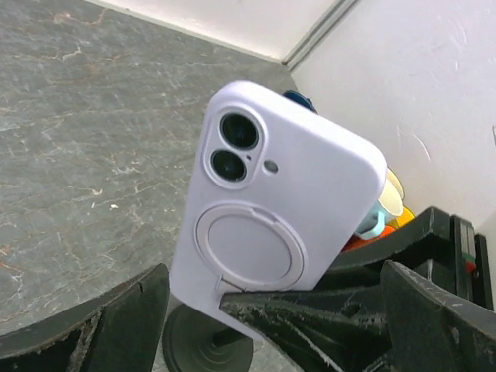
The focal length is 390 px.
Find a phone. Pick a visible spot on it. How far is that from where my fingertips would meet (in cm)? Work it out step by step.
Where the fingertips would meet: at (275, 274), depth ≈ 14.9 cm
Phone: at (286, 184), depth ≈ 15.8 cm
Forward = object depth - fingertip depth = 15.8 - 14.9 = 0.9 cm
Right of the fingertips ≈ 0.4 cm
Down from the fingertips ≈ -3.5 cm
Distance = √(forward² + right² + down²) = √(0.9² + 0.4² + (-3.5)²) = 3.6 cm
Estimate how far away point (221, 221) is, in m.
0.184
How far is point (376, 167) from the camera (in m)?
0.142
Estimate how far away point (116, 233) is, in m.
0.437
